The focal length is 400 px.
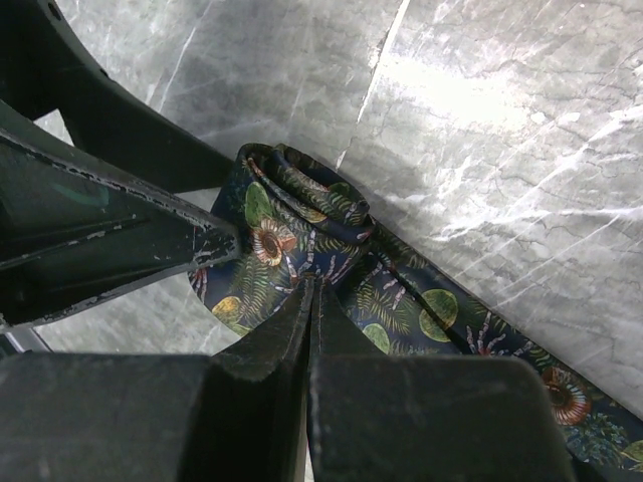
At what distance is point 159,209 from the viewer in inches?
5.36

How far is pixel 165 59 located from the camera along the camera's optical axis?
0.243 m

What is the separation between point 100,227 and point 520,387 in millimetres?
138

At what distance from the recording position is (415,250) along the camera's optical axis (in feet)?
0.584

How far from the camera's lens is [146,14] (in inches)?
9.67

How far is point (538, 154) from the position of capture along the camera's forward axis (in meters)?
0.147

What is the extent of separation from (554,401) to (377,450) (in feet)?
0.517

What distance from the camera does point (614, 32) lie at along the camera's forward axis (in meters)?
0.130

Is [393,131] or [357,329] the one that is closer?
[357,329]

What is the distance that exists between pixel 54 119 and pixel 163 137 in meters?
0.179

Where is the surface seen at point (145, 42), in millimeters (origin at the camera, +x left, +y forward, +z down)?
(117, 250, -125)

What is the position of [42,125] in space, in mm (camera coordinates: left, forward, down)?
(237, 323, -94)

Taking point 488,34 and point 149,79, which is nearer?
point 488,34

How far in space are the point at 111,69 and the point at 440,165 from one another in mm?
242

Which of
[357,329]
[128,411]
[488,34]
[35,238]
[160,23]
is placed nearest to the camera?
[128,411]

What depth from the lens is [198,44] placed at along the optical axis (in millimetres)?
226

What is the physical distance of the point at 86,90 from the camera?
18.6cm
